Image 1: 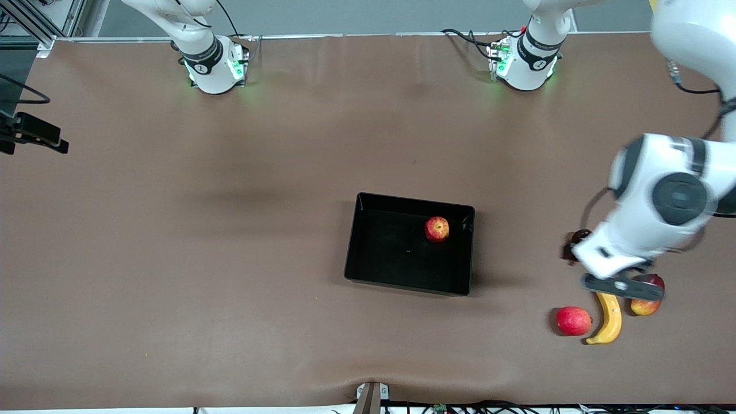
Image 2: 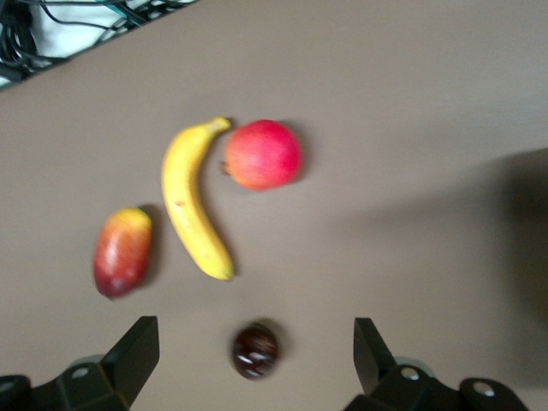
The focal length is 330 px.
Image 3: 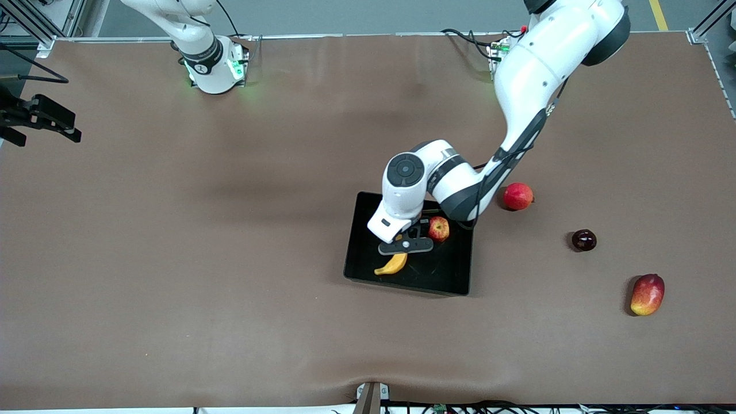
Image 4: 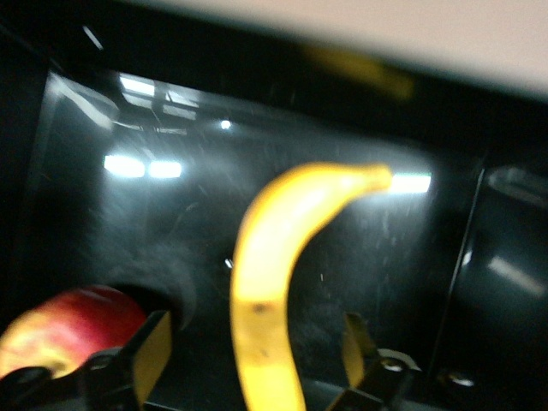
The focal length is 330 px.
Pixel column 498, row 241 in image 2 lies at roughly 34.3 centimetres from the camera.
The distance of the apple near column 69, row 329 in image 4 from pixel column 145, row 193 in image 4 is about 9.4 centimetres.
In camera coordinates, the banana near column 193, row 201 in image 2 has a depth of 38.3 centimetres.
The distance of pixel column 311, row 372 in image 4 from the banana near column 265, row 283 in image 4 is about 10.1 centimetres.
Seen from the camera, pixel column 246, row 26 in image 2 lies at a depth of 37.6 centimetres.
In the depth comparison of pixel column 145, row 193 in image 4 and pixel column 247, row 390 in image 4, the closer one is pixel column 247, row 390 in image 4.
